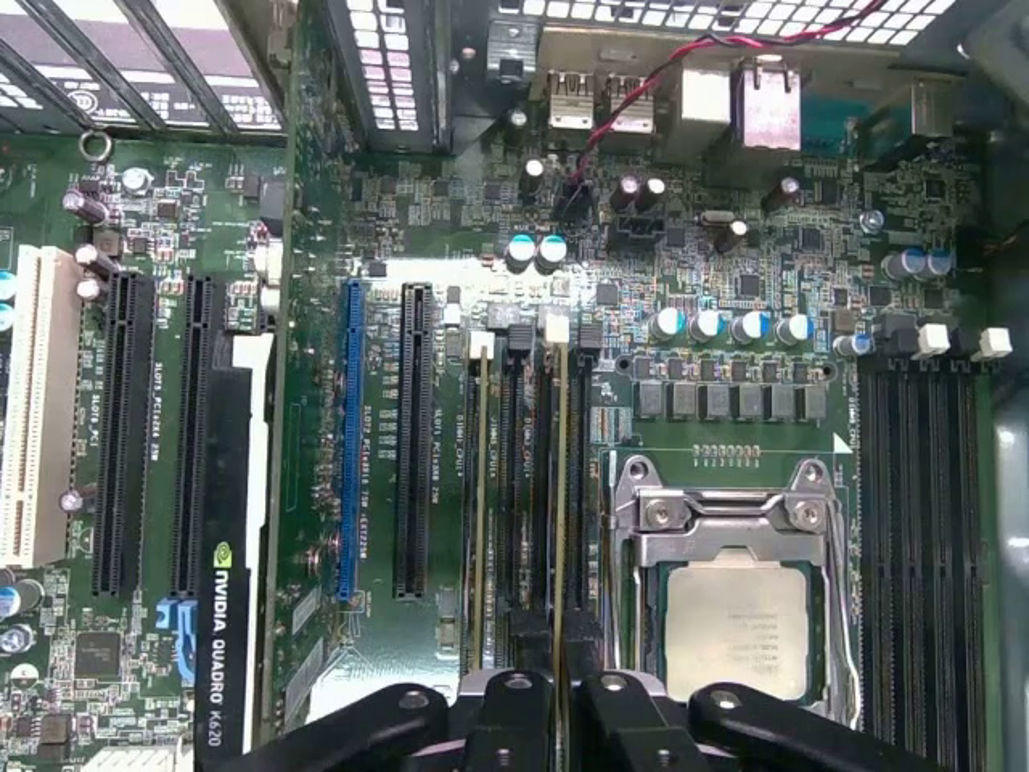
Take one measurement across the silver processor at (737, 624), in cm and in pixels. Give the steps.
Real span ≈ 4.3 cm
Opposite edges: (666, 624), (807, 624)
Apparent span = 807 - 666 = 141 px
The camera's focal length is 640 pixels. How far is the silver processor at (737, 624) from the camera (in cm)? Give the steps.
Distance = focal length × real span / apparent span = 640 × 4.3 / 141 = 19.5 cm
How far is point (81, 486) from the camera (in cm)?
18.0
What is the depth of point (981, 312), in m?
0.21
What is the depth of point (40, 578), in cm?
17.7
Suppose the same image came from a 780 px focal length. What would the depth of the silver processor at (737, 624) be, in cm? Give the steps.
Distance = focal length × real span / apparent span = 780 × 4.3 / 141 = 23.8 cm
